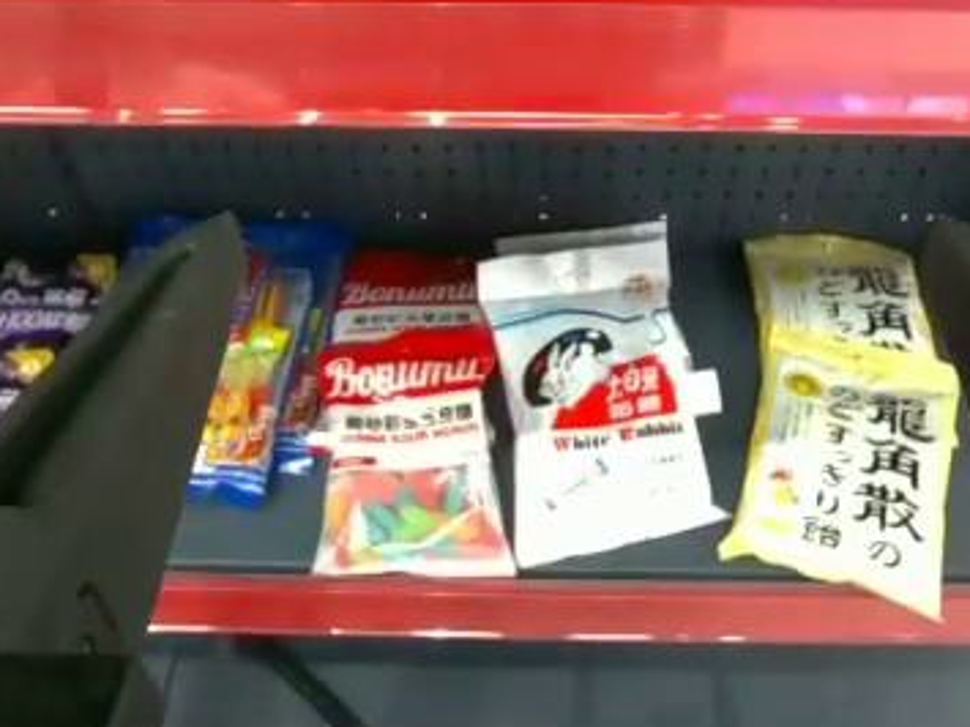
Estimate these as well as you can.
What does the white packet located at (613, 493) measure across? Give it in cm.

12.6

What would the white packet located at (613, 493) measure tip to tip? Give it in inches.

8.3

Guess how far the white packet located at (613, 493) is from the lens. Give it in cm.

58.7

